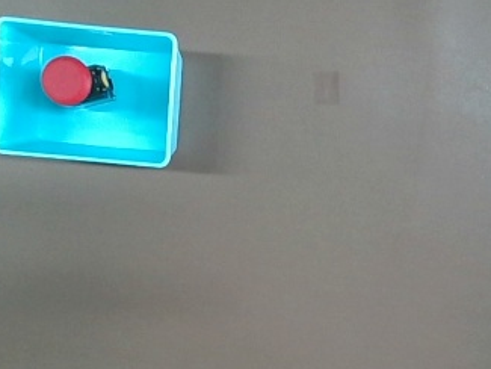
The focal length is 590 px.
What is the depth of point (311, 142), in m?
0.55
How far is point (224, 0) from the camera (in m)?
0.53
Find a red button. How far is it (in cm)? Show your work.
Position in the image: (67, 80)
Edges: (67, 56), (67, 105)
Apparent size = 105 - 56 = 49 px
Physical size ≈ 3.8 cm
Distance = focal length × physical size / apparent size = 590 × 3.8 / 49 = 45.8 cm
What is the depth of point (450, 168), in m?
0.56
